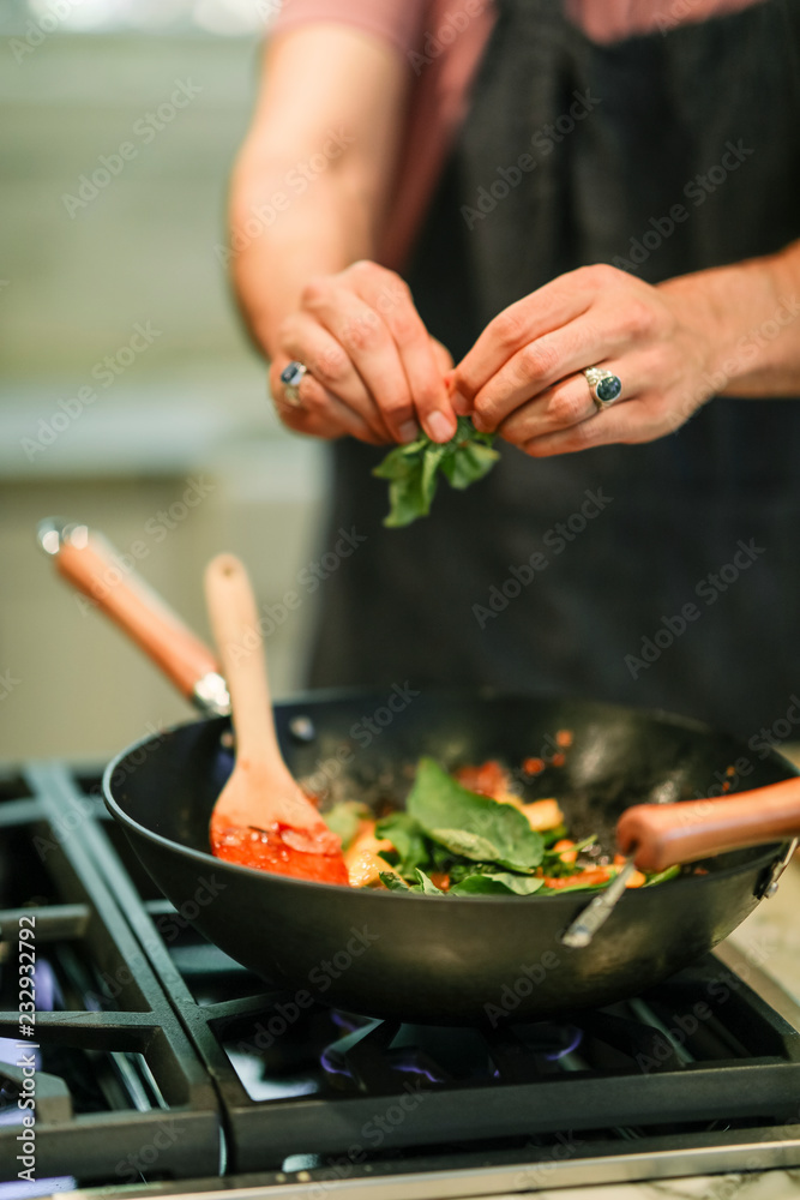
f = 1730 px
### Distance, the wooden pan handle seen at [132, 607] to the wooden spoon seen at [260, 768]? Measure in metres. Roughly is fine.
0.15 m

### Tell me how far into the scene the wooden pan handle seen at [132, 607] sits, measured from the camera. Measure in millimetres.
936 mm

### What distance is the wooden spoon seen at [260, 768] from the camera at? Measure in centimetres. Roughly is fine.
83 cm

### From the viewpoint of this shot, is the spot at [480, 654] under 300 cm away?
yes

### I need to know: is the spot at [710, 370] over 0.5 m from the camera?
yes

